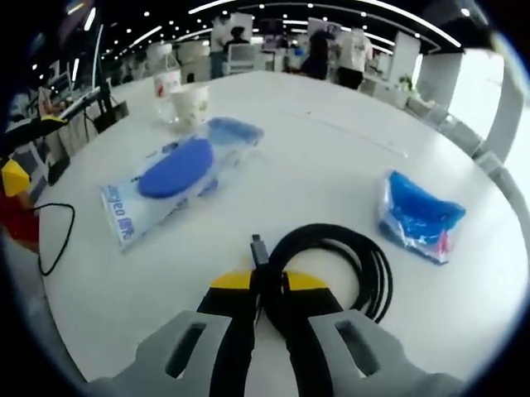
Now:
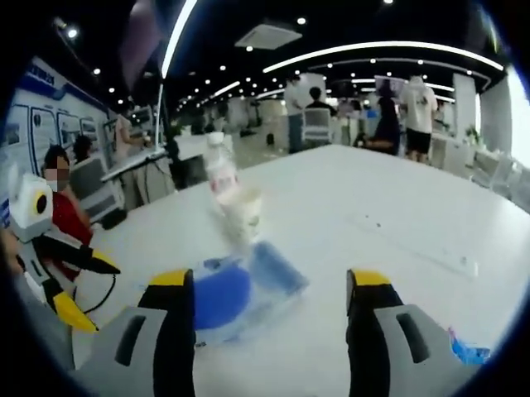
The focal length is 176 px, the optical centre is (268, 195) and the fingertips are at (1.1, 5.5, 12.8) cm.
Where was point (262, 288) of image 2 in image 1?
[223, 145]
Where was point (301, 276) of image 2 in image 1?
[256, 127]
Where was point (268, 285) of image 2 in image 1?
[228, 141]
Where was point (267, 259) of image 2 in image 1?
[222, 125]
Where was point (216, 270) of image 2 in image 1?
[175, 149]
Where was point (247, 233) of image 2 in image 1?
[197, 118]
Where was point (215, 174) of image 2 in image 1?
[162, 80]
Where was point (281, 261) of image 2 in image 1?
[236, 122]
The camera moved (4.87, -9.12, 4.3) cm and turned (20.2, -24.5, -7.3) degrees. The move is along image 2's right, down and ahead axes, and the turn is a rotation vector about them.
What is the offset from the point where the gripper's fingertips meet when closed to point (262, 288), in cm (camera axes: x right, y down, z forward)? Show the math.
In image 1: (223, 145)
Lens distortion: too large to triangulate
Depth ≈ 18.0 cm
Right of the camera ≈ -0.7 cm
Down from the camera ≈ 10.6 cm
From the fingertips = (right, down, depth) - fingertips = (-0.7, 10.6, 18.0) - (1.1, 5.5, 12.8) = (-1.8, 5.1, 5.2) cm
Between the fingers? no
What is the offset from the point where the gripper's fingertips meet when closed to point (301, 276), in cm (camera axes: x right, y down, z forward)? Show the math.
In image 1: (256, 127)
Lens distortion: too large to triangulate
Depth ≈ 17.2 cm
Right of the camera ≈ 3.5 cm
Down from the camera ≈ 8.7 cm
From the fingertips = (right, down, depth) - fingertips = (3.5, 8.7, 17.2) - (1.1, 5.5, 12.8) = (2.4, 3.2, 4.4) cm
Between the fingers? no
